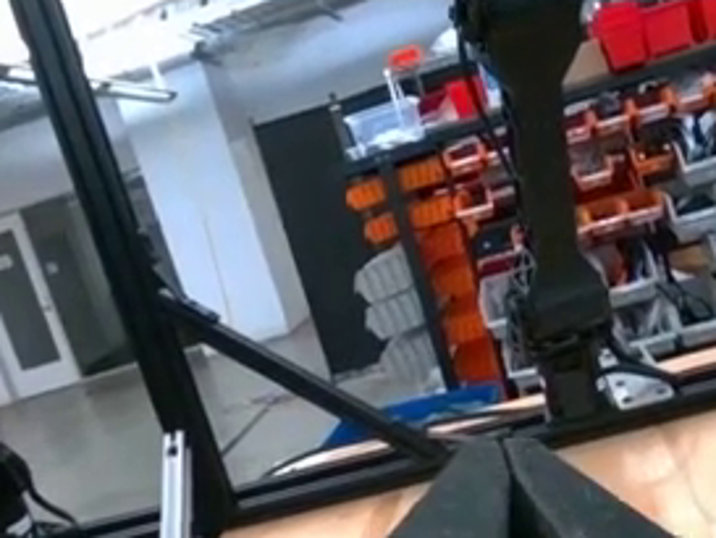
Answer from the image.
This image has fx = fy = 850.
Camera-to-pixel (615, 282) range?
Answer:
7.7 feet.
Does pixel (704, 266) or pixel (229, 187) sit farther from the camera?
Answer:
Pixel (229, 187).
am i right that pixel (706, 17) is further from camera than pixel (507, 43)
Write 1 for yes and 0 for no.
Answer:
1
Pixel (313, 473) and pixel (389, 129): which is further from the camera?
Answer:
Pixel (389, 129).
